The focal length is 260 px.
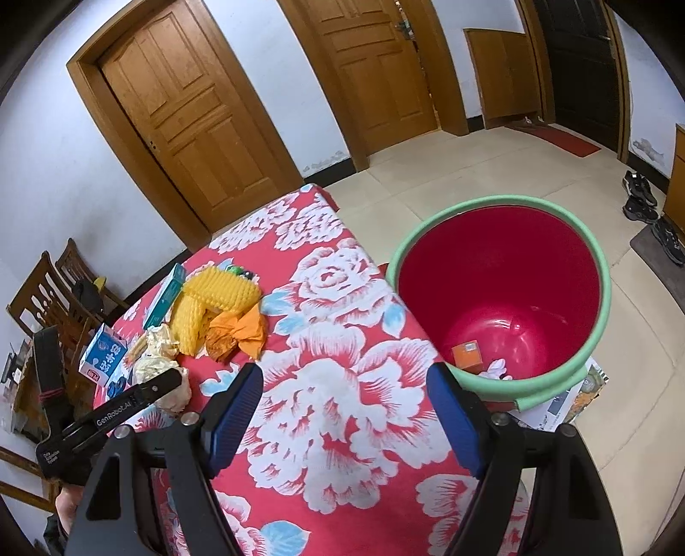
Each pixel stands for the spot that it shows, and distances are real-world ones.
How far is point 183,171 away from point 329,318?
199.7cm

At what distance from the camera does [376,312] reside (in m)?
0.212

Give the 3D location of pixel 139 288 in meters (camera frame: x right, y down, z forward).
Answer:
(-1.767, -0.078, 1.770)

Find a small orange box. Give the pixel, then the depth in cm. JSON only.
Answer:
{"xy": [467, 353], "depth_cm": 37.8}

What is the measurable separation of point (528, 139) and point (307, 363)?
2161 millimetres

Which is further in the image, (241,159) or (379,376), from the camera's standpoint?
(241,159)

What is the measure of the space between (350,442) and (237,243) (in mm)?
354

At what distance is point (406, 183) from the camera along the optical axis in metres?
1.383

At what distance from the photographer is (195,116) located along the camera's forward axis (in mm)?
1261

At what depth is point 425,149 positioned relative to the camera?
1.603 metres

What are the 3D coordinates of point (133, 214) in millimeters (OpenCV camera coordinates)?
(-1499, -592, 1357)

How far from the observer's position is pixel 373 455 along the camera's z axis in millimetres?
143

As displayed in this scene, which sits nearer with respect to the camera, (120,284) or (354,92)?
(354,92)

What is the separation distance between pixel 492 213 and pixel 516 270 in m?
0.102

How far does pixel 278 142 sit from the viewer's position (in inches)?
54.97

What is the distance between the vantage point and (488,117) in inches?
58.99

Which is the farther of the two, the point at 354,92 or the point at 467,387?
the point at 354,92

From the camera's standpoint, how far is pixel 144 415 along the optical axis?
0.779ft
